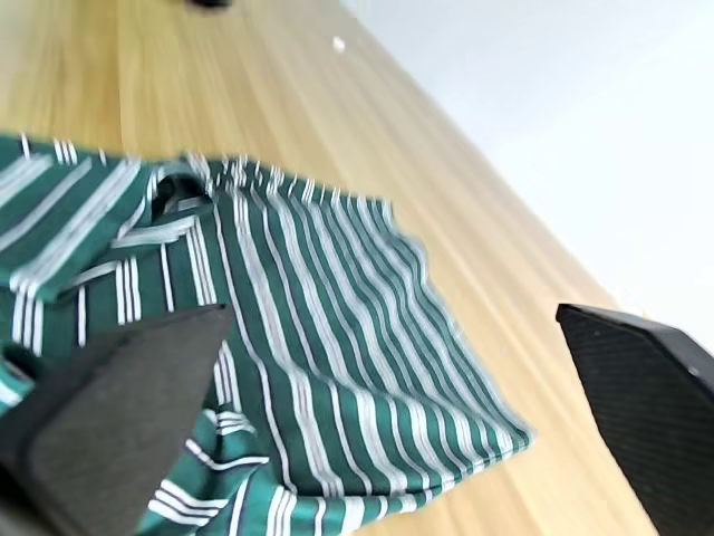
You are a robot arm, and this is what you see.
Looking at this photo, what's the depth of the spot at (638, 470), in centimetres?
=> approx. 6.2 centimetres
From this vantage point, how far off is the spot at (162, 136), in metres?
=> approx. 0.269 metres
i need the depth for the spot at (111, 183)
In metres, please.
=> approx. 0.206 metres
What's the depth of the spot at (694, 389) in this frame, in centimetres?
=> approx. 5.1 centimetres
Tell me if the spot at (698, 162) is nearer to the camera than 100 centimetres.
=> yes
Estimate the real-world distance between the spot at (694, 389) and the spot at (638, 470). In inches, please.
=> approx. 0.8 inches
